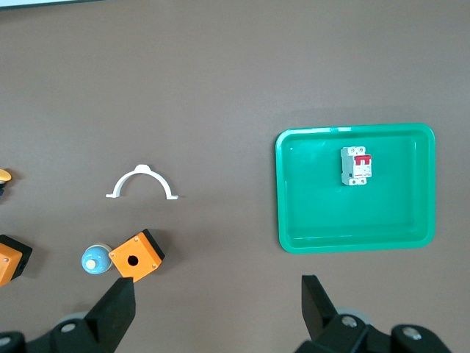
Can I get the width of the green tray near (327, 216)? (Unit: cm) around 33 cm
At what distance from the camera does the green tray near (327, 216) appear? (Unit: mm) around 623 mm
